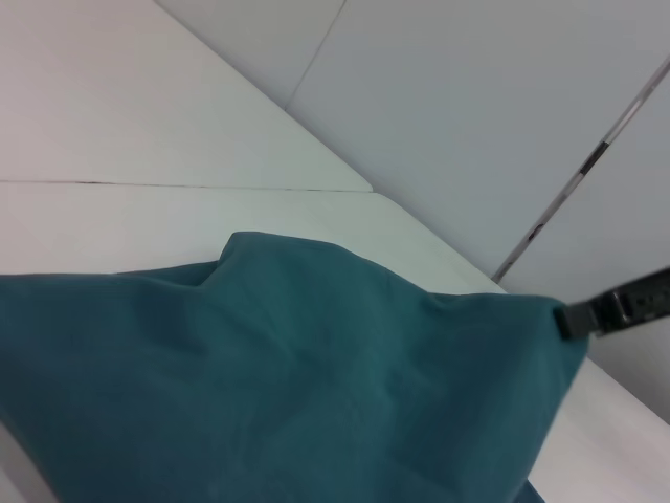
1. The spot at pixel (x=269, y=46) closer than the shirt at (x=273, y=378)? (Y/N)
N
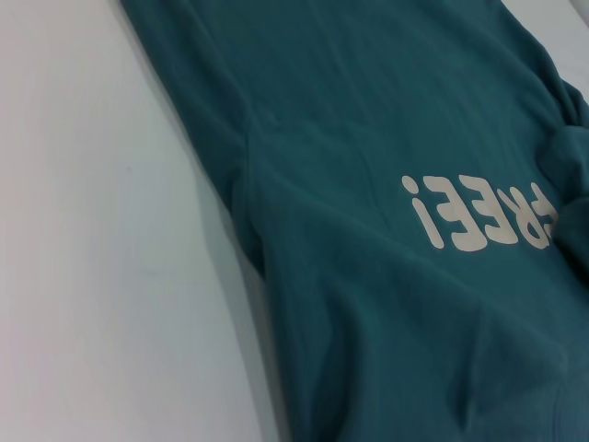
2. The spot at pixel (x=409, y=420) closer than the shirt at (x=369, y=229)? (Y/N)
Y
